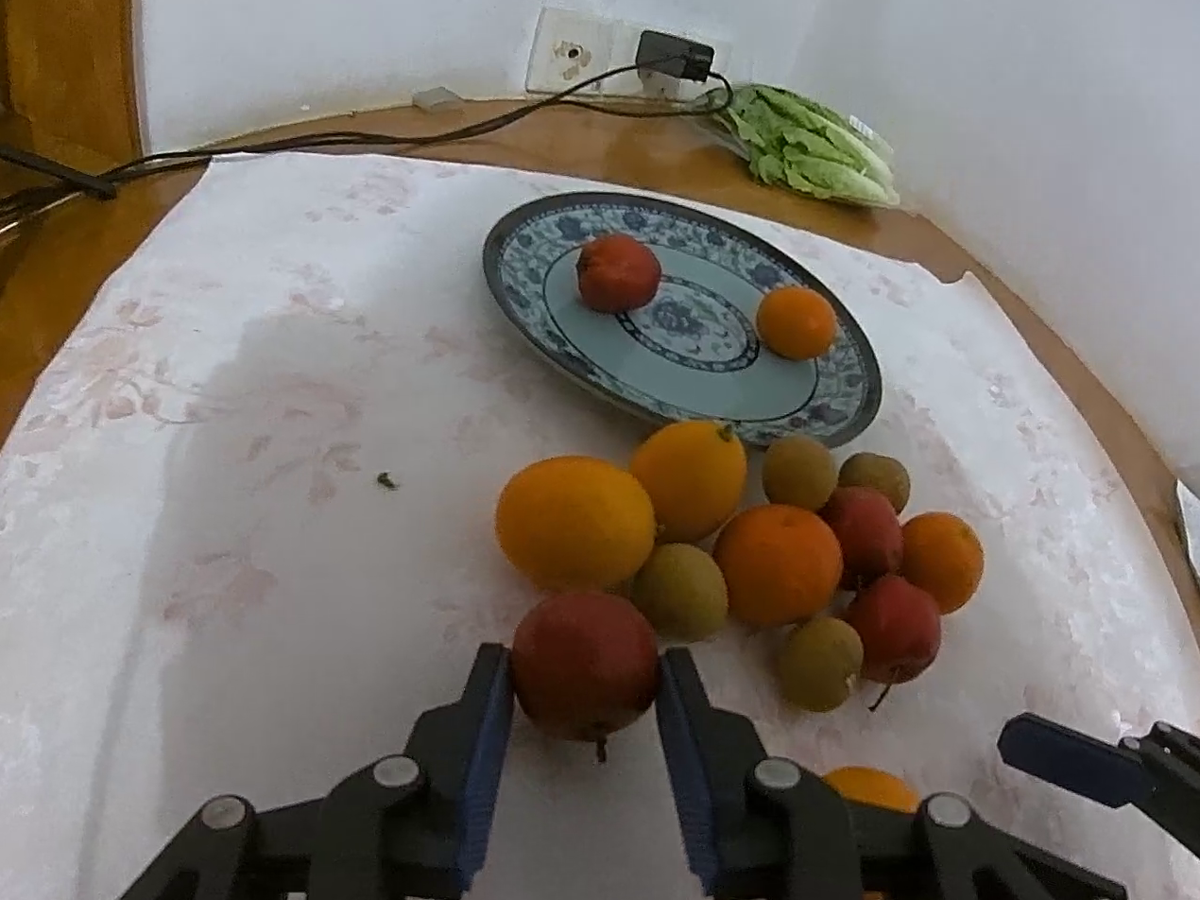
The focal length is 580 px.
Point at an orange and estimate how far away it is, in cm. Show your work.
Location: (779, 556)
Endpoints: (763, 505), (797, 621)
Apparent span = √((797 − 763)² + (621 − 505)²) = 121 px
Real span ≈ 3.2 cm
Depth = focal length × real span / apparent span = 580 × 3.2 / 121 = 15.3 cm
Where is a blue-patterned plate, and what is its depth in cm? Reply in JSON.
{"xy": [689, 355], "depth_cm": 21.7}
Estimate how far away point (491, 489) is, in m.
0.163
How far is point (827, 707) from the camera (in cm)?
13.6
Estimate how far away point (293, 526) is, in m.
0.141
